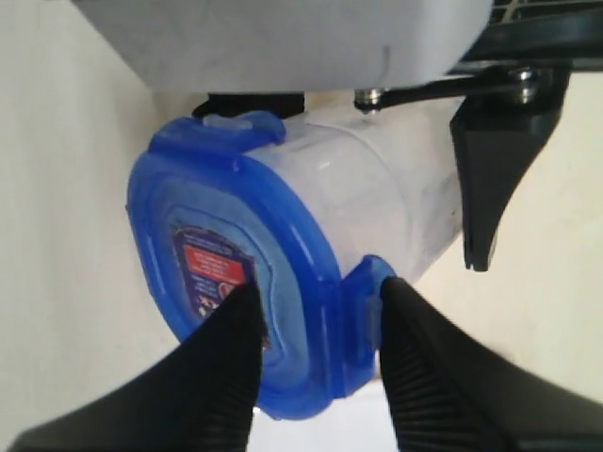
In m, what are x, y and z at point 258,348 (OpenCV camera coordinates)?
(-0.010, 0.034, 0.111)

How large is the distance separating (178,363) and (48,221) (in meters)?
0.179

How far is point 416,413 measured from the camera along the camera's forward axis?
0.285ft

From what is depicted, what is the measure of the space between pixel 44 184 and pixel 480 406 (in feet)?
0.717

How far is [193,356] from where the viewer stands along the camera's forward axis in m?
0.079

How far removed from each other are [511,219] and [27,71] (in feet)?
0.936

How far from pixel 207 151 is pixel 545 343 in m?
0.315

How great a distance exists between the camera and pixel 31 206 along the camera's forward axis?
22.1cm

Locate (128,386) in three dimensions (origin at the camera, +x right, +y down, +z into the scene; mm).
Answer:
(-26, 27, 69)

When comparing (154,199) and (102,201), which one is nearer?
(154,199)

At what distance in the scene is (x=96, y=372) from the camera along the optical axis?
0.242 metres

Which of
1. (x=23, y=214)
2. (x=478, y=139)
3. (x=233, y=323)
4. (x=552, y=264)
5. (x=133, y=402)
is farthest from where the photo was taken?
(x=552, y=264)

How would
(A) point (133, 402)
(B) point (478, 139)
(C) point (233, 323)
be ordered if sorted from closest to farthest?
(A) point (133, 402) < (C) point (233, 323) < (B) point (478, 139)

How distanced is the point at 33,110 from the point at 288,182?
0.552 feet

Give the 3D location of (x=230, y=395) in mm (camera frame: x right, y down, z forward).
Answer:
(-13, 33, 83)

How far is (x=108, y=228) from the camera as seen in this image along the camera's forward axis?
0.232 meters

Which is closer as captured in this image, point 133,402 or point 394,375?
point 133,402

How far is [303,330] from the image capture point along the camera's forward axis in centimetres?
10.7

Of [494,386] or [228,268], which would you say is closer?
[494,386]

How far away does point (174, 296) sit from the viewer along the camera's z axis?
145mm

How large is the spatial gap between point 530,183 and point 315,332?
0.251 meters

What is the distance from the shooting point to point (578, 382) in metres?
0.350

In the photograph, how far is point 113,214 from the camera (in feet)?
0.760
